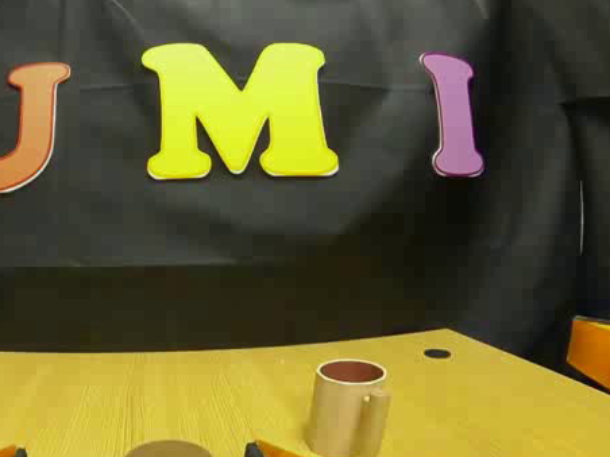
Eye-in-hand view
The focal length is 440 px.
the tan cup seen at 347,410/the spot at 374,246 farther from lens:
spot at 374,246
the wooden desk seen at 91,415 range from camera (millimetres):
410
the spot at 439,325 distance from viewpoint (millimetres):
866
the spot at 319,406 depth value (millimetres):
392
